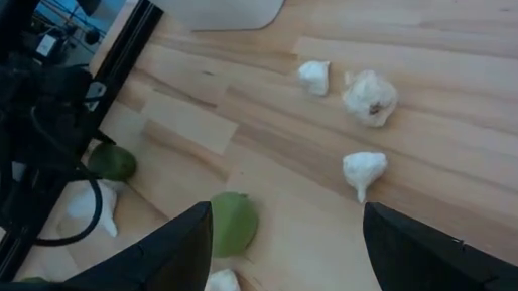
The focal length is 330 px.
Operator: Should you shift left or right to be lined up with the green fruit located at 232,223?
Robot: That's left.
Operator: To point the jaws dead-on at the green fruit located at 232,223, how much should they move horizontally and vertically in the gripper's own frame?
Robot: Shift 1.4 inches left and 3.8 inches down.
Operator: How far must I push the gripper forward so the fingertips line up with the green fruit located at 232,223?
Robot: Something like 6.0 inches.
